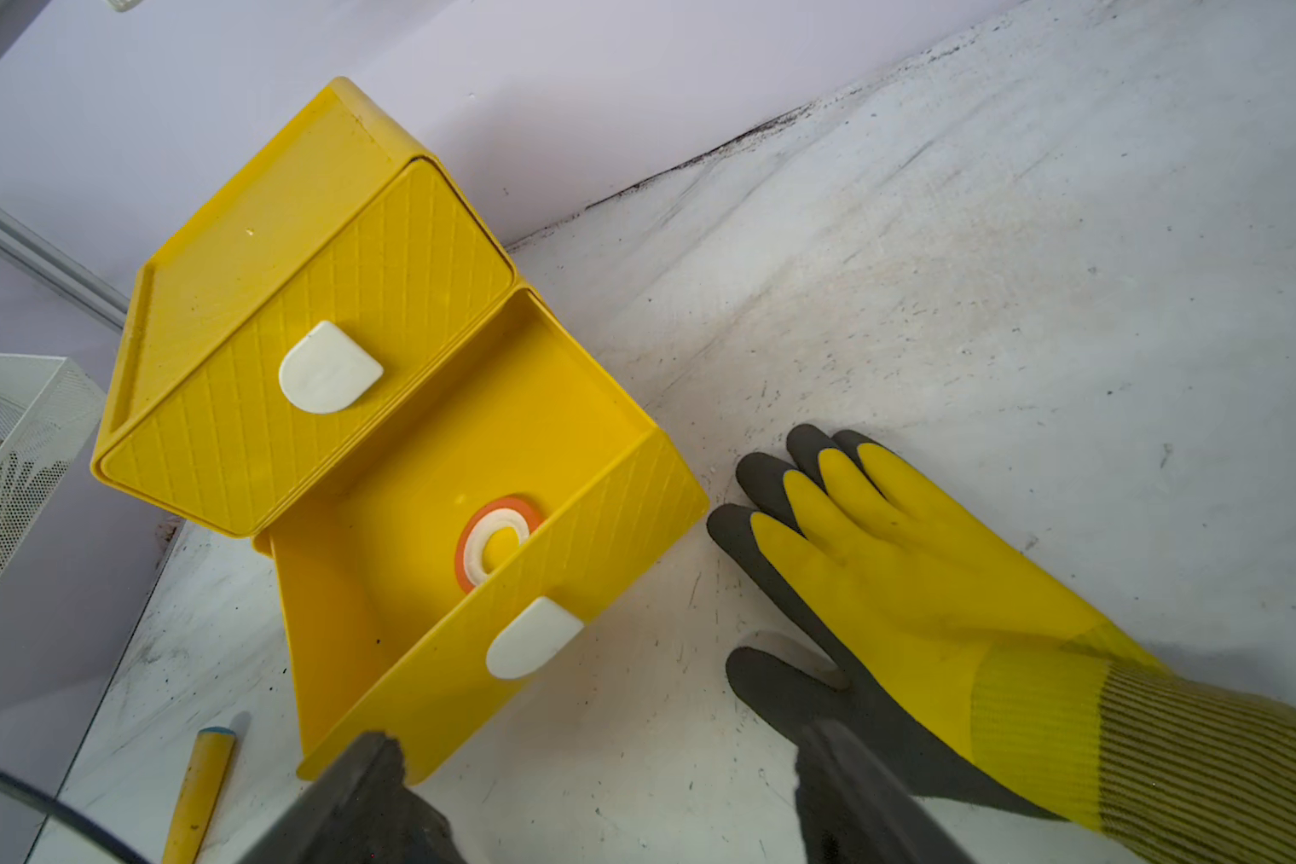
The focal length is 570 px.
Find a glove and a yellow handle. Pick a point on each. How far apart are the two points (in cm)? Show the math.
Glove: pixel (1242, 788), depth ≈ 16.3 cm
Yellow handle: pixel (213, 745), depth ≈ 42.4 cm
Gap in the image plane ≈ 48.1 cm
Depth gap = 42.4 - 16.3 = 26.1 cm
Straight-line distance = √(gap in the image plane² + depth gap²) = √(48.1² + 26.1²) = 54.7 cm
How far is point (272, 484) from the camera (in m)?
0.282
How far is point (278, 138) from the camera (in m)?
0.360
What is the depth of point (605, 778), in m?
0.297
